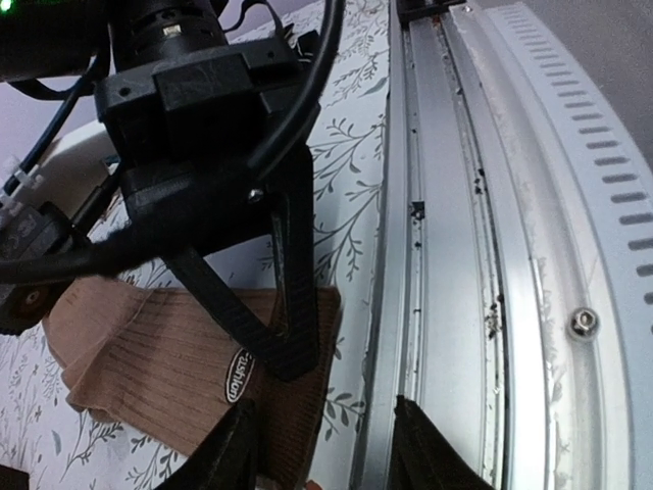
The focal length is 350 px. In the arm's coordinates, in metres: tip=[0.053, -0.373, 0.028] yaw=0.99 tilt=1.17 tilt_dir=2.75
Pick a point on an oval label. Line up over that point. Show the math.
Oval label: pixel (239, 373)
Where the gripper would land: (350, 426)
Error right in the image: about -0.045 m
Error up in the image: about 0.023 m
Image right, in the arm's axes = (cos(yaw), sin(yaw)) = (cos(0.99), sin(0.99)) = (0.549, 0.836)
Image up, in the arm's axes = (-sin(yaw), cos(yaw)) = (-0.836, 0.549)
Move = error right * image right + error up * image up = -0.045 * (0.549, 0.836) + 0.023 * (-0.836, 0.549) = (-0.044, -0.025) m
Target = tip + move = (0.053, -0.373) + (-0.044, -0.025) = (0.009, -0.398) m
Distance to move = sqrt((-0.044)^2 + (-0.025)^2) = 0.051 m
Lined up already (within 0.02 m)? 0.051 >= 0.02, so no
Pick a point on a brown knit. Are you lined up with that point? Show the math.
Brown knit: pixel (144, 356)
Where the gripper would land: (350, 426)
Error right in the image: about -0.110 m
Error up in the image: about 0.035 m
Image right, in the arm's axes = (cos(yaw), sin(yaw)) = (cos(0.99), sin(0.99)) = (0.549, 0.836)
Image up, in the arm's axes = (-sin(yaw), cos(yaw)) = (-0.836, 0.549)
Move = error right * image right + error up * image up = -0.110 * (0.549, 0.836) + 0.035 * (-0.836, 0.549) = (-0.090, -0.073) m
Target = tip + move = (0.053, -0.373) + (-0.090, -0.073) = (-0.037, -0.446) m
Distance to move = sqrt((-0.090)^2 + (-0.073)^2) = 0.116 m
Lined up (within 0.02 m)? 0.116 >= 0.02, so no
